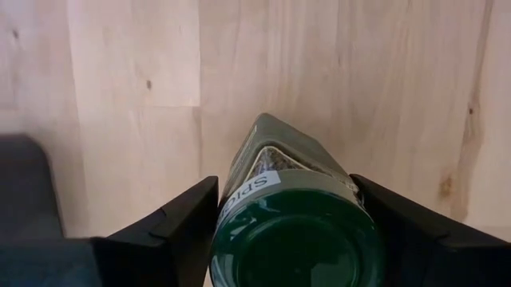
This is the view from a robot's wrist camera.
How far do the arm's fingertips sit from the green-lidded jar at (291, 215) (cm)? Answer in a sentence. From the fingertips, the distance to the green-lidded jar at (291, 215) comes to 4.8 centimetres.
